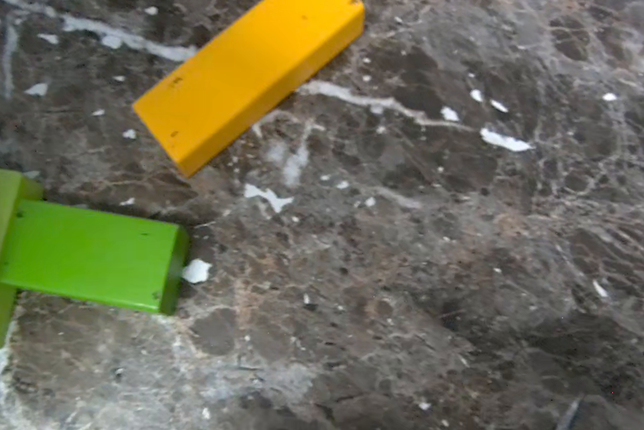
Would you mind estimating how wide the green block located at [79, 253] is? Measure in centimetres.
roughly 2.9 centimetres
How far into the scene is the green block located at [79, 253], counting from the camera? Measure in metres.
Maybe 0.154 metres.
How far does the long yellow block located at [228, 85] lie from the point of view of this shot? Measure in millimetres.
About 164 millimetres.
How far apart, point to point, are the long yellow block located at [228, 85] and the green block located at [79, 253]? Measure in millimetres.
About 77 millimetres apart.
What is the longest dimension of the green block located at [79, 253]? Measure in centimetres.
I'd say 6.2 centimetres.
